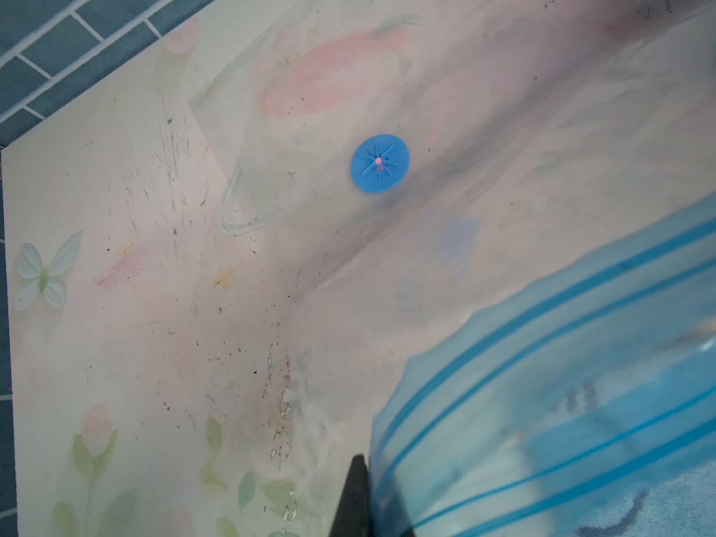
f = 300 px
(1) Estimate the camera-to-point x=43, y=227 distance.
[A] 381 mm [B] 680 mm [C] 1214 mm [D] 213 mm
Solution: A
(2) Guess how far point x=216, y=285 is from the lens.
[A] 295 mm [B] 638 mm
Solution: A
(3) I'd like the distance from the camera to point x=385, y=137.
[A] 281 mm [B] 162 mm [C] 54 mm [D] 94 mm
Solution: A
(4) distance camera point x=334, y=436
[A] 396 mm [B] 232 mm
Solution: B
